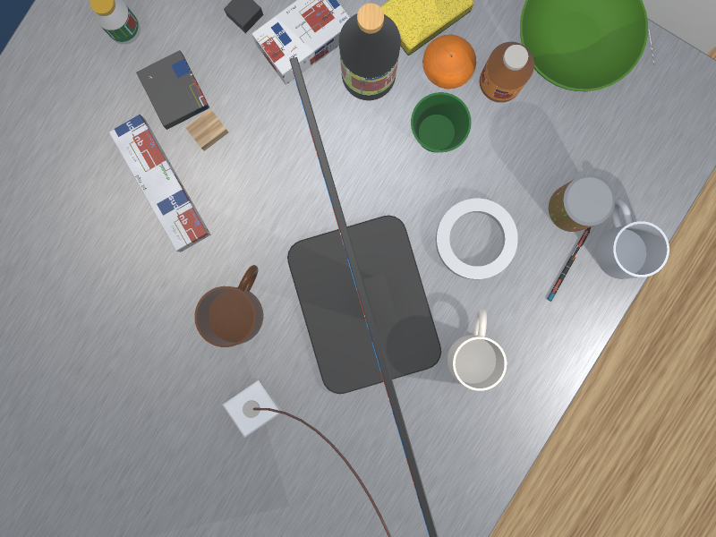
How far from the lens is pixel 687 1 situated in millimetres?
2048

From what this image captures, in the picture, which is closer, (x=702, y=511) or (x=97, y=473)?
(x=97, y=473)

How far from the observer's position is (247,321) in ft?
4.931

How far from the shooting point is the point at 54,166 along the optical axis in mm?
1515

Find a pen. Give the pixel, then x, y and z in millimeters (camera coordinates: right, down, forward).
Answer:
(568,264), at (291, -6, 1501)

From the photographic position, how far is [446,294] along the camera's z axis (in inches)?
59.35

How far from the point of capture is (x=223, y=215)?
151.2cm

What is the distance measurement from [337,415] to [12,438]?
0.451 m

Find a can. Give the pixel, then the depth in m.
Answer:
[582, 203], 1.389 m

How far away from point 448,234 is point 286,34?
34.7 centimetres

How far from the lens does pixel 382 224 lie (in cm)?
150.1

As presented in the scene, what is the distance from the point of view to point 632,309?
2.421 m

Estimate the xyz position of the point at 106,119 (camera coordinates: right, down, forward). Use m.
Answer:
(-0.350, -0.208, 1.517)

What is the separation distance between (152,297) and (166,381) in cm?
11.8

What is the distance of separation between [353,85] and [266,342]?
372mm

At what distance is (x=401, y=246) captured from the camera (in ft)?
4.921

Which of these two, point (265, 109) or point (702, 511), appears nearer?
point (265, 109)

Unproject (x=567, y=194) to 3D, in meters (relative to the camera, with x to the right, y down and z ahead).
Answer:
(0.268, -0.094, 1.389)
